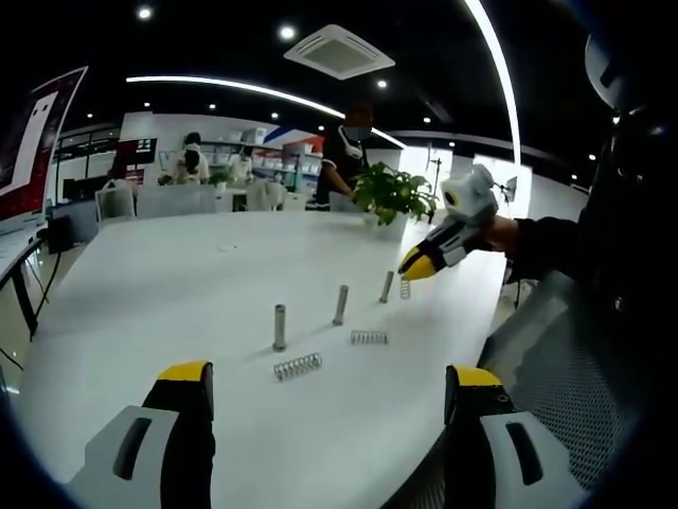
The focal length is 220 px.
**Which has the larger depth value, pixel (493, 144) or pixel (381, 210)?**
Farther: pixel (493, 144)

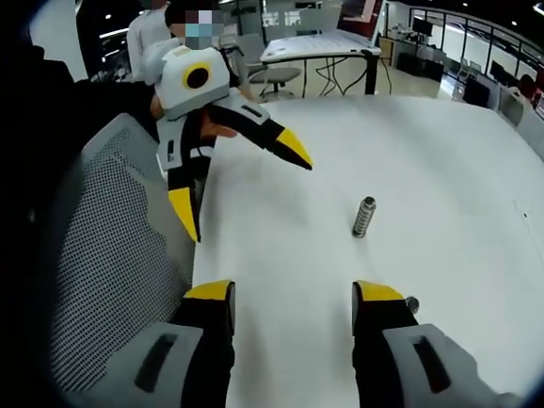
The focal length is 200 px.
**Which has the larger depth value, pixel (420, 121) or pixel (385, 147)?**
Farther: pixel (420, 121)

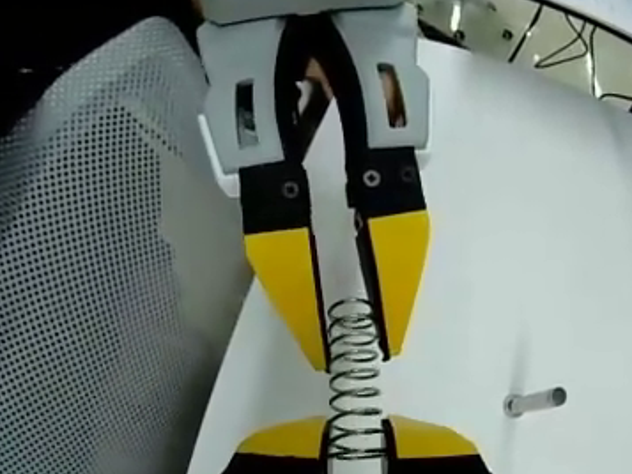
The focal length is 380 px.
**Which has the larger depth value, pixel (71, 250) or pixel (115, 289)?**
Farther: pixel (115, 289)

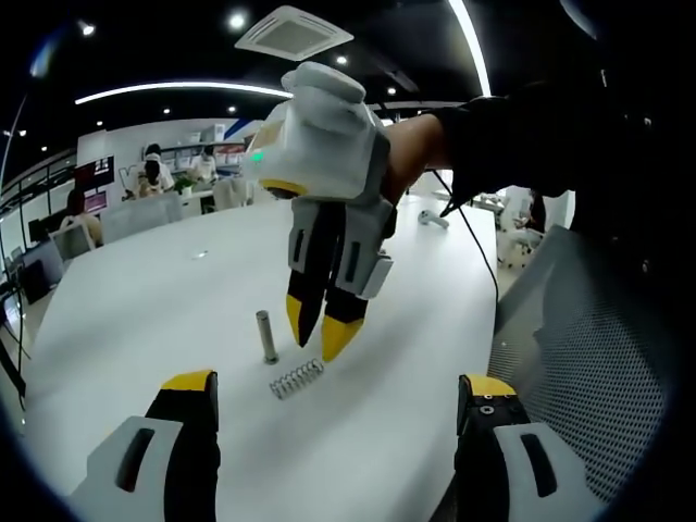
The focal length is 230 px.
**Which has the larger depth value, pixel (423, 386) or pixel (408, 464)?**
Farther: pixel (423, 386)

